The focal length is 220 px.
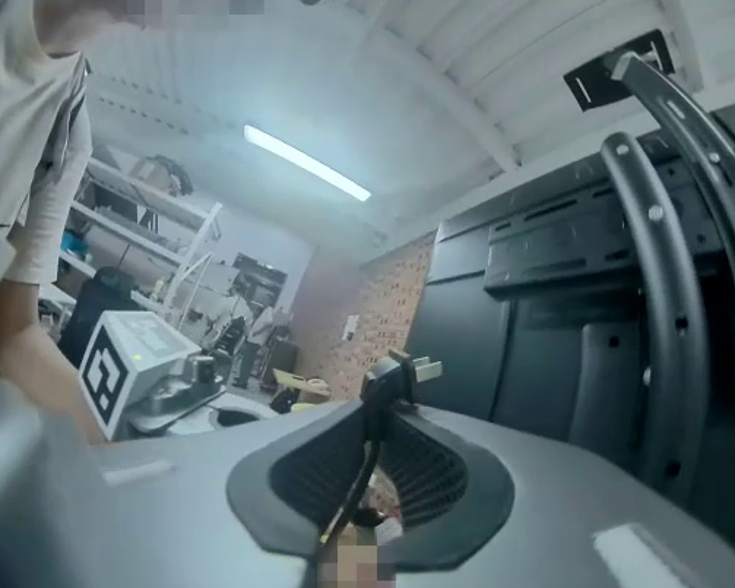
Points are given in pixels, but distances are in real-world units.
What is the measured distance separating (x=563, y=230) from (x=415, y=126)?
5.318 feet

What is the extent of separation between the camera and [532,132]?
102.3cm

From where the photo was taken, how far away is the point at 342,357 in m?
2.348

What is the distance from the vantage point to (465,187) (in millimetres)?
1704

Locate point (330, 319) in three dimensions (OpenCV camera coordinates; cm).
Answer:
(-52.2, 36.4, 311.8)

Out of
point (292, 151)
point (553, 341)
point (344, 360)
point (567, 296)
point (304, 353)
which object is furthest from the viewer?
point (304, 353)

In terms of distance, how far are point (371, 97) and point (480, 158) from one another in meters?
0.907

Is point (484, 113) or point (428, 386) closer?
point (428, 386)

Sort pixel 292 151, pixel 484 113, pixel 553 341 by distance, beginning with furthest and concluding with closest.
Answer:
1. pixel 292 151
2. pixel 484 113
3. pixel 553 341

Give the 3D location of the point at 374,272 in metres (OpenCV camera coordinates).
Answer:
(0.083, -0.245, 2.518)

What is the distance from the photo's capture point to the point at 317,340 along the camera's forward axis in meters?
3.236

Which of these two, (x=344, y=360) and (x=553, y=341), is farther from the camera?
(x=344, y=360)

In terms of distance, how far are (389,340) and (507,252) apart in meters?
1.566

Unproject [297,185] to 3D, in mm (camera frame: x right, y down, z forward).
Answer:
(-800, -1223, 2300)

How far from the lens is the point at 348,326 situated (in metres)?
2.529

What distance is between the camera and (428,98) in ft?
3.688

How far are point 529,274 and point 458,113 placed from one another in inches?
54.79

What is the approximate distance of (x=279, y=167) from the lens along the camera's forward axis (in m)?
2.102

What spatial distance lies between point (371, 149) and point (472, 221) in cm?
158.9

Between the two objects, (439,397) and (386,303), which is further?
(386,303)

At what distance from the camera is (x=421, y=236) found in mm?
1997

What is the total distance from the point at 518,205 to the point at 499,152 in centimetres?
121.7

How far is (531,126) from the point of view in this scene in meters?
0.994
